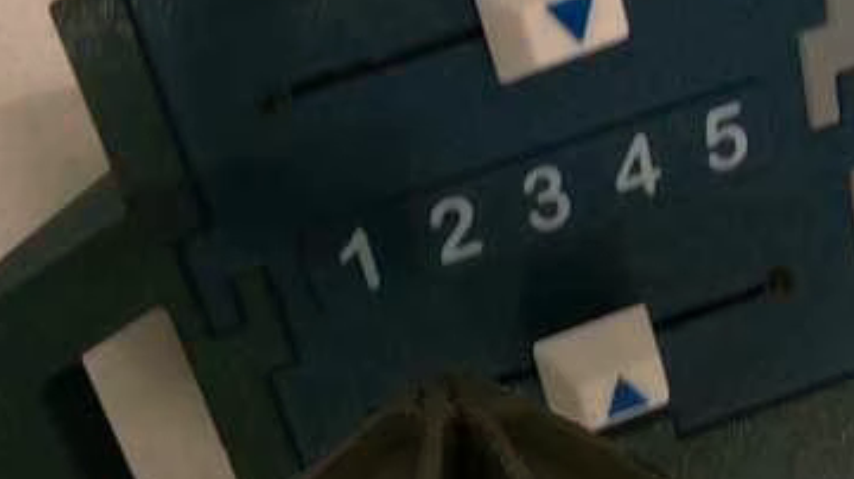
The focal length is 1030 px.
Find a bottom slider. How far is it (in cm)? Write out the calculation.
Position in the image: (601, 366)
Endpoints: (585, 324), (620, 422)
Size in the image = sqrt((620 - 585)^2 + (422 - 324)^2) = 104 px
Actual size ≈ 1.6 cm
Distance from the camera = focal length * actual size / size in the image = 1030 * 1.6 / 104 = 15.8 cm
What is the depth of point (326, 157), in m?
0.15
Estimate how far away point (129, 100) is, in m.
0.14
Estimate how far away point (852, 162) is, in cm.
16.6
